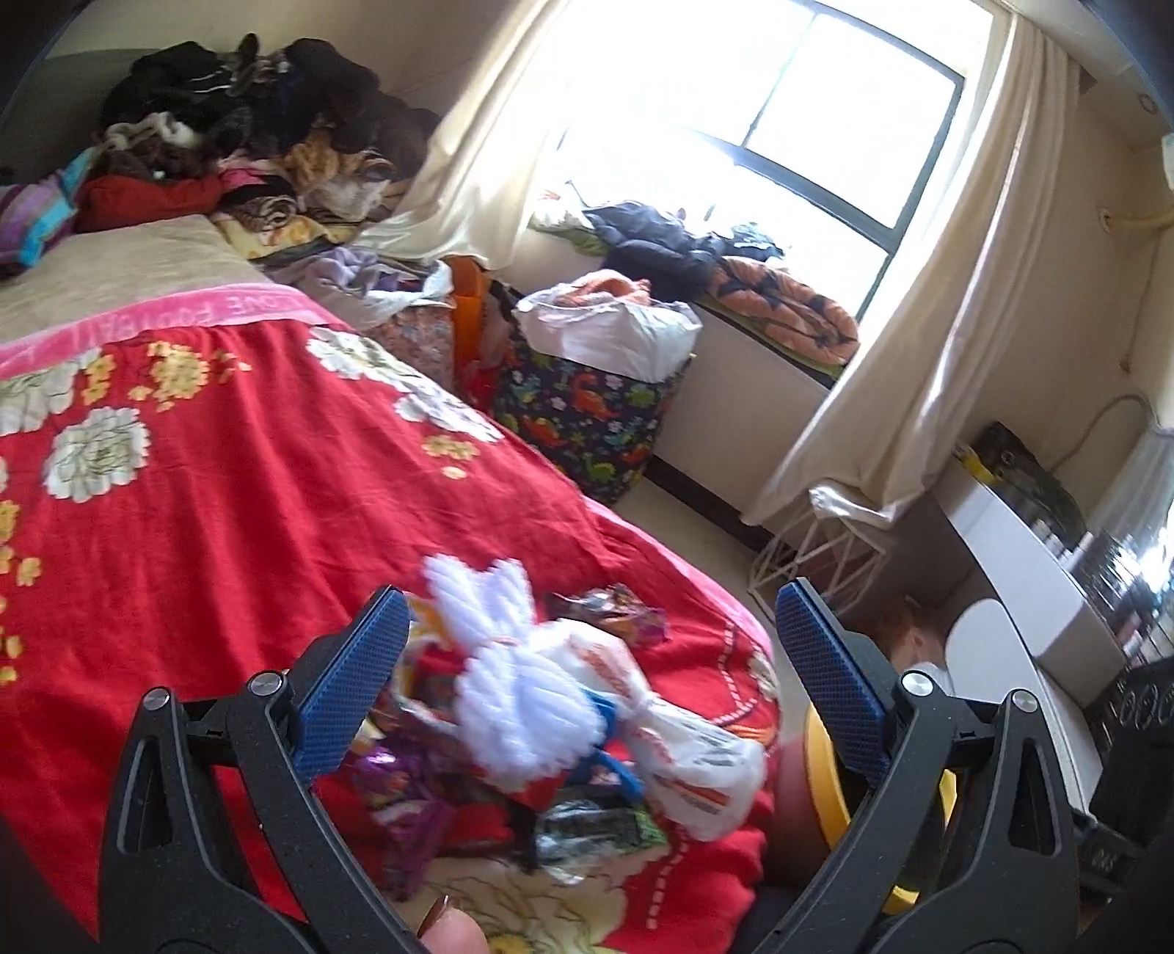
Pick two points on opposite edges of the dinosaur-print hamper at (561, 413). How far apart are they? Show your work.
Physical span ~ 49.1 cm
Opposite edges: (494, 399), (656, 435)
Apparent span = sqrt((656 - 494)**2 + (435 - 399)**2) = 166 px
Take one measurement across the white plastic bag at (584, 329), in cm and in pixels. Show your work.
Physical span ~ 48.8 cm
Opposite edges: (517, 319), (693, 347)
Apparent span = sqrt((693 - 517)**2 + (347 - 319)**2) = 178 px
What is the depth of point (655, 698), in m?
0.216
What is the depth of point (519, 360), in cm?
122.7
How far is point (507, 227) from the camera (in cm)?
147.7
